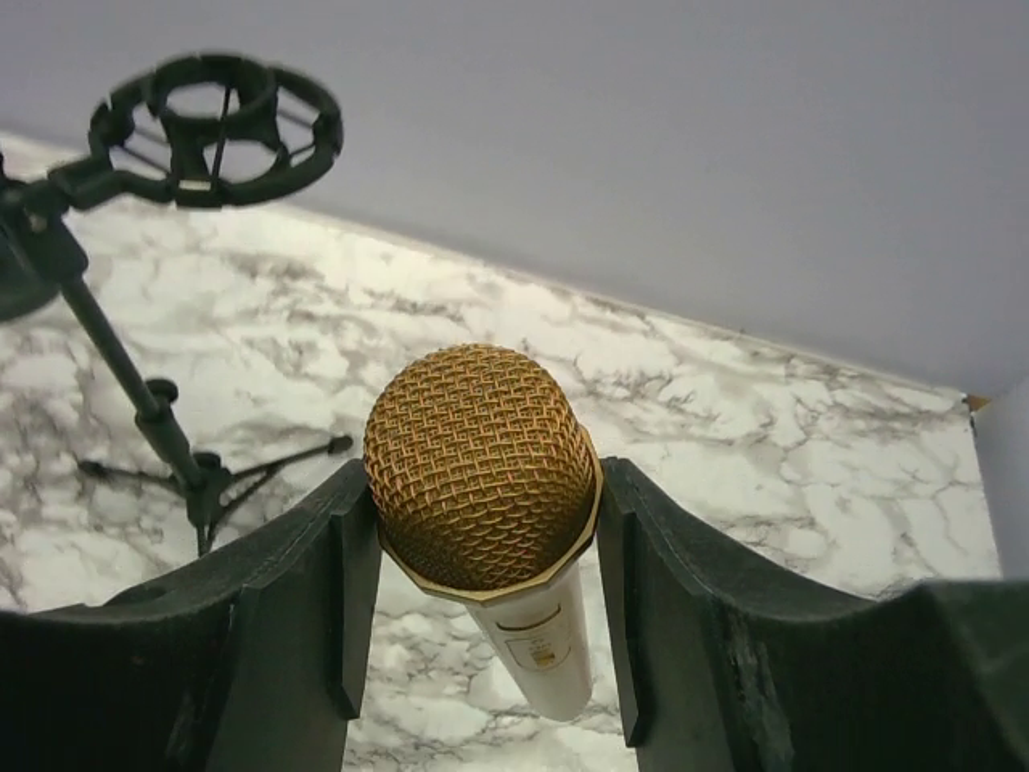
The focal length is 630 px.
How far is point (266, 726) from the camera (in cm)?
7.6
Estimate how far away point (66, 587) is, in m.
0.433
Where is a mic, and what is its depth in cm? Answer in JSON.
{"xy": [479, 457], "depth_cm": 10.8}
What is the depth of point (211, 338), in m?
0.562
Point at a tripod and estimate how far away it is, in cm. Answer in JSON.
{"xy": [44, 264], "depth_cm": 24.1}
